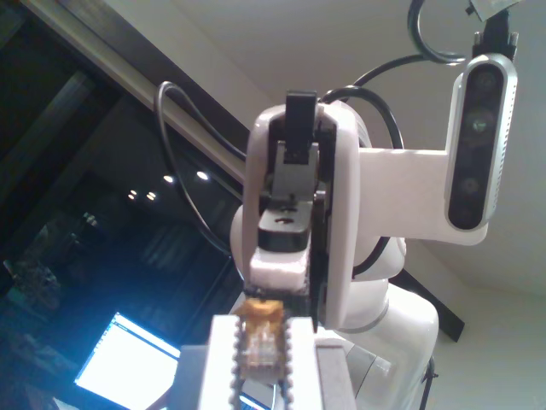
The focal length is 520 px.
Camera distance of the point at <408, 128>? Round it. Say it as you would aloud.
two hundred thirty-one centimetres

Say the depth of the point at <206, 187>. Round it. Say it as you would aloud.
two hundred eighty-eight centimetres

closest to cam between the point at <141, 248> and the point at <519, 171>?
the point at <519, 171>

